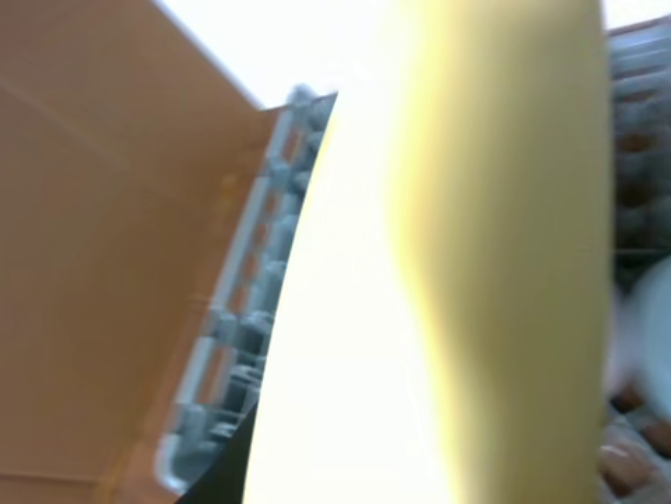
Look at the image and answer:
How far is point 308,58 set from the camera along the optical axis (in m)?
0.630

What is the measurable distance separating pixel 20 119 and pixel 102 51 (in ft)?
0.452

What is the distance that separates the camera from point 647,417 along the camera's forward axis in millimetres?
313

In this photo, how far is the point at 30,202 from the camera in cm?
48.5

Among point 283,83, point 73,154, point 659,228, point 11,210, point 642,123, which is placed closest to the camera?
point 659,228

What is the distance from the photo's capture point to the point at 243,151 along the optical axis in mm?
742

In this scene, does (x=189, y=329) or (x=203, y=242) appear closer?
(x=189, y=329)

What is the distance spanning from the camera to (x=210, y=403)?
0.446 m

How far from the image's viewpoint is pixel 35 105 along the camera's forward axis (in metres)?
0.486

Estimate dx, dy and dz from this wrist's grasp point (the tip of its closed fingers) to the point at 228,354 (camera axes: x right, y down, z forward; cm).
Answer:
(-10.5, 7.2, 36.9)

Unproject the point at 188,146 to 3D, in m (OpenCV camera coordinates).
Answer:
(-0.217, -0.154, 0.655)

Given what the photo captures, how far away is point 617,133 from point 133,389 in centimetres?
62.1

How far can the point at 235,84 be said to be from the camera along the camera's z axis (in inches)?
28.50

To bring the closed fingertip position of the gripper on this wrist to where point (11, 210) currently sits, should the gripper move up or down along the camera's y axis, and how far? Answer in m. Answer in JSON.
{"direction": "up", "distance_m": 0.079}

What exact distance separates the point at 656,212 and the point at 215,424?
1.410ft

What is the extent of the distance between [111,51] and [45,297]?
0.314 metres

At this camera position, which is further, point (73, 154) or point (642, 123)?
point (73, 154)

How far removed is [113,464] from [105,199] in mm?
342

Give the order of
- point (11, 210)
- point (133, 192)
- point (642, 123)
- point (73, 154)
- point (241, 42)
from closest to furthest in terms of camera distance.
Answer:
1. point (642, 123)
2. point (11, 210)
3. point (73, 154)
4. point (133, 192)
5. point (241, 42)

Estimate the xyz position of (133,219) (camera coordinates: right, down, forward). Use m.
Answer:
(-0.268, -0.043, 0.588)

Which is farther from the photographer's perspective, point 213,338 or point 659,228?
point 213,338

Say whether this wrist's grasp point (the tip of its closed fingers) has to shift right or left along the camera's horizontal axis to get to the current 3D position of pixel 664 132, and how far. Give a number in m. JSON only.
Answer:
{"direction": "right", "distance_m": 0.277}

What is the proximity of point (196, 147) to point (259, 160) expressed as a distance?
0.097 meters

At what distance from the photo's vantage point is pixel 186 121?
25.63 inches

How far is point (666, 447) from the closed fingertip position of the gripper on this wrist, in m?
0.318

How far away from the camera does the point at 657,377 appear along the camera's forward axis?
25.7 cm

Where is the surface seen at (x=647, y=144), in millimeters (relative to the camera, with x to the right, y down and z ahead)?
(261, -89, 389)
